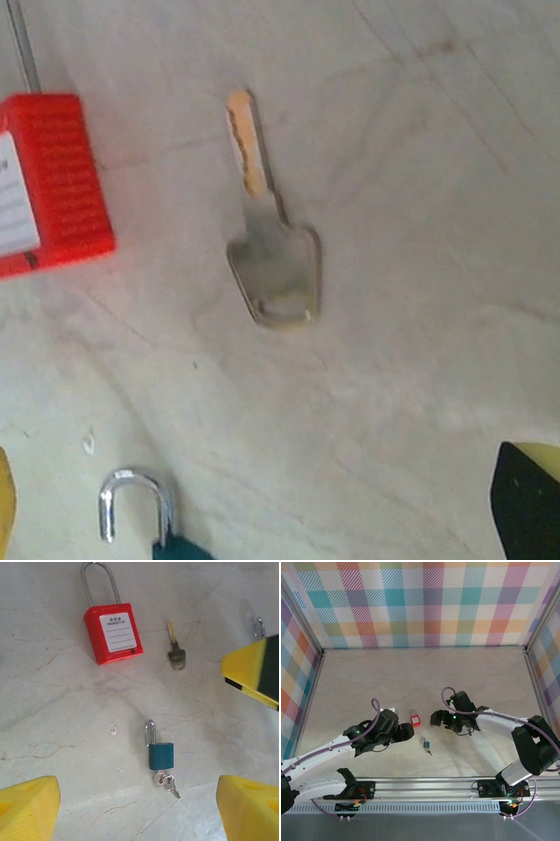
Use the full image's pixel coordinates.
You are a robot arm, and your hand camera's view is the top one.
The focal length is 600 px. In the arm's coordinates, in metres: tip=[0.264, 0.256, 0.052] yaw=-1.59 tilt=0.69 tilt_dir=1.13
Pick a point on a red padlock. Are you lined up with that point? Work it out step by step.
Red padlock: pixel (31, 185)
Going straight down, the gripper lands at: (371, 386)
Gap right in the picture ≈ -0.084 m
Gap up in the picture ≈ 0.039 m
Picture right, in the arm's axes = (cos(yaw), sin(yaw)) = (cos(-1.59), sin(-1.59)) = (-0.019, -1.000)
Picture up, in the arm's axes = (-sin(yaw), cos(yaw)) = (1.000, -0.019)
Move = gap right * picture right + gap up * picture up = -0.084 * (-0.019, -1.000) + 0.039 * (1.000, -0.019) = (0.041, 0.083) m
Target = tip + move = (0.264, 0.256) + (0.041, 0.083) = (0.305, 0.339) m
Length of the move = sqrt(0.041^2 + 0.083^2) = 0.093 m
Lined up (within 0.02 m)? 0.093 >= 0.02, so no
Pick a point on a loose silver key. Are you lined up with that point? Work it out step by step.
Loose silver key: pixel (273, 257)
Going straight down, the gripper lands at: (371, 386)
Gap right in the picture ≈ -0.023 m
Gap up in the picture ≈ 0.025 m
Picture right, in the arm's axes = (cos(yaw), sin(yaw)) = (cos(-1.59), sin(-1.59)) = (-0.019, -1.000)
Picture up, in the arm's axes = (-sin(yaw), cos(yaw)) = (1.000, -0.019)
Move = gap right * picture right + gap up * picture up = -0.023 * (-0.019, -1.000) + 0.025 * (1.000, -0.019) = (0.025, 0.023) m
Target = tip + move = (0.264, 0.256) + (0.025, 0.023) = (0.289, 0.279) m
Length of the move = sqrt(0.025^2 + 0.023^2) = 0.034 m
Lined up (within 0.02 m)? 0.034 >= 0.02, so no
